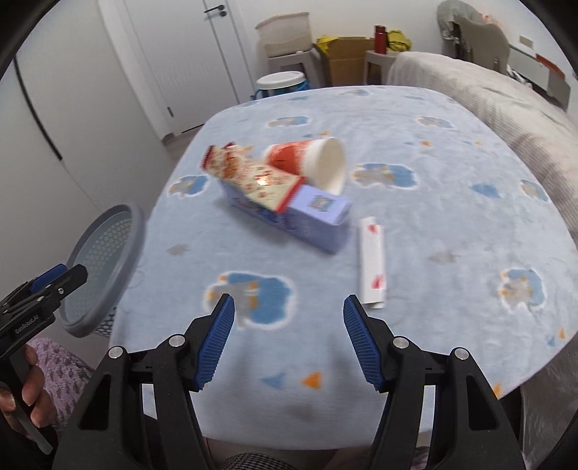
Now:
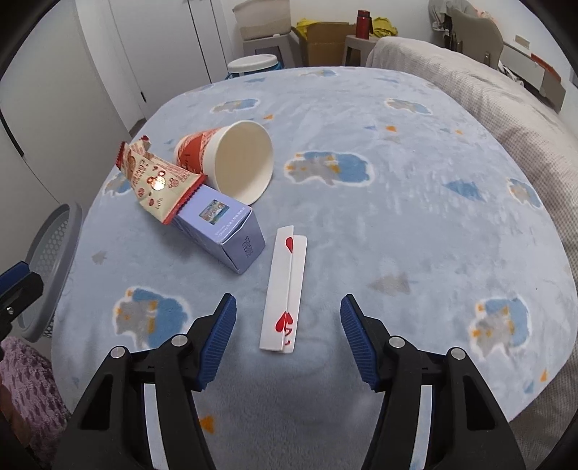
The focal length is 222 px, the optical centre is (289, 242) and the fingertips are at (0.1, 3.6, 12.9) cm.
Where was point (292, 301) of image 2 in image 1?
[380, 269]
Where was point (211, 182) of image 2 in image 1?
[312, 181]
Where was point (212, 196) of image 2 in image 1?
[314, 192]
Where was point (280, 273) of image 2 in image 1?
[370, 249]
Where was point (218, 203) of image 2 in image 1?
[321, 197]
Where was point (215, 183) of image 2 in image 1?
[317, 182]
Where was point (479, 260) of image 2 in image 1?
[501, 242]
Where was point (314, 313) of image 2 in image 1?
[394, 279]
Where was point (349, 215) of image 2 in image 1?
[407, 210]
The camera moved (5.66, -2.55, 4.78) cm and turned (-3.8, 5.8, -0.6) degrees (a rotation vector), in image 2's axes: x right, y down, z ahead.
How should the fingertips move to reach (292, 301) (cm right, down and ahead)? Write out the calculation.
Same point in image 1: (380, 269)
Lens distortion: too large to triangulate
Depth by eye ~ 13.6 cm
Right of the camera = (x - centre x) * depth / focal length = (292 - 289) * 13.6 / 222 = 0.2 cm
Down from the camera = (y - centre y) * depth / focal length = (301 - 242) * 13.6 / 222 = 3.6 cm
From the fingertips = (right, down, depth) - fingertips = (0.2, 3.6, 13.6) - (0.1, 3.6, 12.9) = (0.1, 0.0, 0.7) cm
Would the fingertips close on that exact spot? maybe
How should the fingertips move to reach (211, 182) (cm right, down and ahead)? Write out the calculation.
Same point in image 1: (312, 181)
Lens distortion: too large to triangulate
Depth by eye ~ 14.9 cm
Right of the camera ~ -5.6 cm
Down from the camera ~ -4.3 cm
From the fingertips = (right, down, depth) - fingertips = (-5.6, -4.3, 14.9) - (0.1, 3.6, 12.9) = (-5.7, -7.9, 2.0) cm
Would the fingertips close on that exact spot? no
